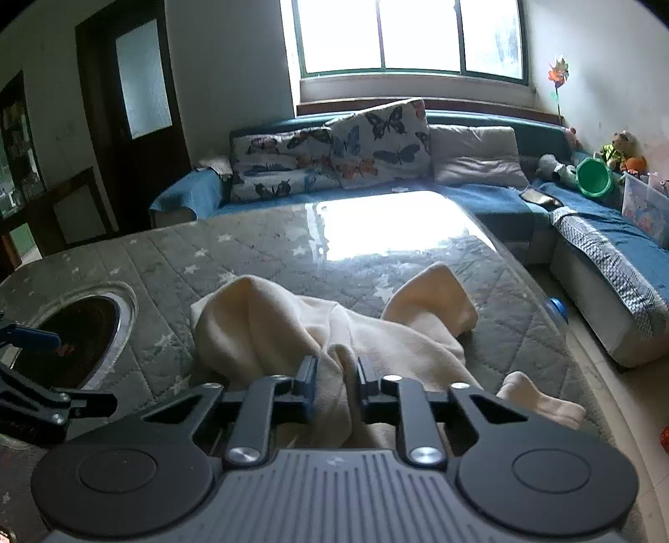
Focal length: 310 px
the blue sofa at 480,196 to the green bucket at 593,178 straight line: 0.86m
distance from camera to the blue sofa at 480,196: 1.37m
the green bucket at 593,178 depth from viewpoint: 1.30m
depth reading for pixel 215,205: 1.51m
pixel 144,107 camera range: 2.00m
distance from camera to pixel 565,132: 1.58m
